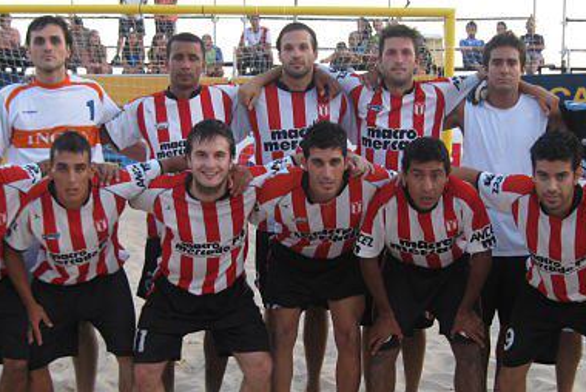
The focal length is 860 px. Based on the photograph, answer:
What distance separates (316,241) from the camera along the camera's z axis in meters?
4.13

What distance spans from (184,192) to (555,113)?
1.93m

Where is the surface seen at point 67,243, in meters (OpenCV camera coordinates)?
(-1.05, 0.22, 4.01)

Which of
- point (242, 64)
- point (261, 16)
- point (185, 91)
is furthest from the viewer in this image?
point (242, 64)

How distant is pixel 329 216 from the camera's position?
13.3 ft

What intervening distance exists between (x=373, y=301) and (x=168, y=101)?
61.1 inches

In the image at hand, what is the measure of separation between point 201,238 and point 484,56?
1752 mm

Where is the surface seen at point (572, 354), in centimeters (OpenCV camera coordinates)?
(149, 84, 454)

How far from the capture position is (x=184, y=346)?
5946 mm

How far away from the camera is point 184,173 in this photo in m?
4.08

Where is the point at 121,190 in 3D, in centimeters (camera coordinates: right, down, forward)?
(-80, -2, 406)

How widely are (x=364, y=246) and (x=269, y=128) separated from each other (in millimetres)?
1022

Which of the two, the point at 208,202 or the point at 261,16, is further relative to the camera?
the point at 261,16

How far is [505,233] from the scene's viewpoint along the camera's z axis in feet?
14.0

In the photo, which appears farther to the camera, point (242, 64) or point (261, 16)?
point (242, 64)

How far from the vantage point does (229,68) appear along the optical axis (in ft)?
37.6

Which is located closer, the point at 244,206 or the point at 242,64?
the point at 244,206

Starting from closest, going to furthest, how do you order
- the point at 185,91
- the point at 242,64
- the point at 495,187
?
1. the point at 495,187
2. the point at 185,91
3. the point at 242,64

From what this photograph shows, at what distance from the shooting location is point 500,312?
447 cm

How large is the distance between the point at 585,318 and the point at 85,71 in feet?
26.7

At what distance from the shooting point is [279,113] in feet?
15.2

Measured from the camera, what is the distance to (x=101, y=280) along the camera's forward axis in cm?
416

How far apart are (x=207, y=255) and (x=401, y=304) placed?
948 mm
